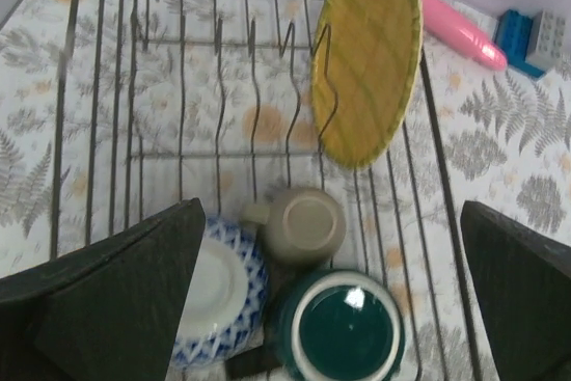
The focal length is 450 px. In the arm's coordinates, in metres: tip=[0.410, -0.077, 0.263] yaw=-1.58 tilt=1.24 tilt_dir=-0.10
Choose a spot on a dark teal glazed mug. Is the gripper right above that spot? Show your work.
Dark teal glazed mug: pixel (340, 334)
Going straight down, the gripper lands at: (262, 267)
Error right in the picture: about 0.044 m
Error up in the picture: about -0.045 m
Picture right, in the arm's axes = (cos(yaw), sin(yaw)) = (cos(-1.58), sin(-1.58)) = (-0.009, -1.000)
Picture up, in the arm's axes = (-sin(yaw), cos(yaw)) = (1.000, -0.009)
Move = error right * picture right + error up * picture up = 0.044 * (-0.009, -1.000) + (-0.045) * (1.000, -0.009) = (-0.045, -0.044) m
Goal = tip + move = (0.410, -0.077) + (-0.045, -0.044) = (0.365, -0.121) m
Length of the move = sqrt((-0.045)^2 + (-0.044)^2) = 0.063 m
Lined up (within 0.02 m)? 0.063 >= 0.02, so no
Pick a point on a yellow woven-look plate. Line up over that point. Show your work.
Yellow woven-look plate: pixel (366, 67)
Going straight down, the gripper lands at: (262, 267)
Error right in the picture: about 0.073 m
Error up in the picture: about 0.157 m
Picture right, in the arm's axes = (cos(yaw), sin(yaw)) = (cos(-1.58), sin(-1.58)) = (-0.009, -1.000)
Picture up, in the arm's axes = (-sin(yaw), cos(yaw)) = (1.000, -0.009)
Move = error right * picture right + error up * picture up = 0.073 * (-0.009, -1.000) + 0.157 * (1.000, -0.009) = (0.156, -0.074) m
Goal = tip + move = (0.410, -0.077) + (0.156, -0.074) = (0.566, -0.151) m
Length of the move = sqrt(0.156^2 + (-0.074)^2) = 0.173 m
Already lined up (within 0.02 m)? 0.173 >= 0.02, so no
